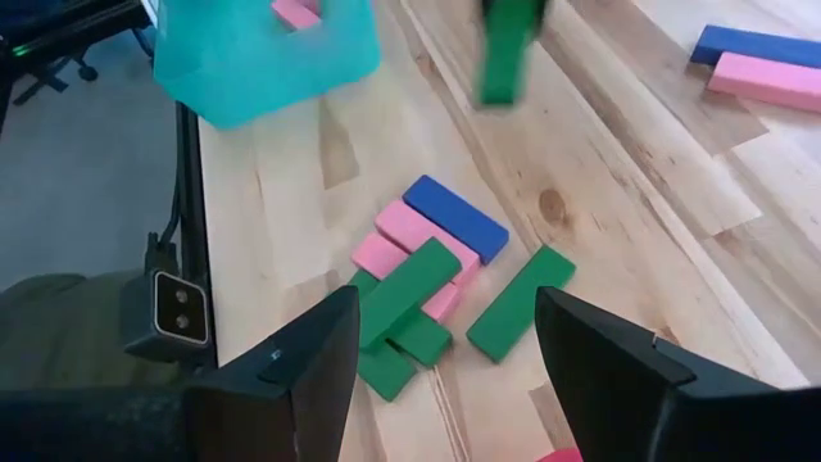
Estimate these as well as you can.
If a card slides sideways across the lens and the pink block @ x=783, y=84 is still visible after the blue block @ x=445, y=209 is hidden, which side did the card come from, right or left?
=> left
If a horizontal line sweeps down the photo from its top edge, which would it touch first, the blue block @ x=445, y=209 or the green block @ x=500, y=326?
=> the blue block
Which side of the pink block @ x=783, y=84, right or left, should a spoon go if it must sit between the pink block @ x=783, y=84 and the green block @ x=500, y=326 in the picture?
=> left
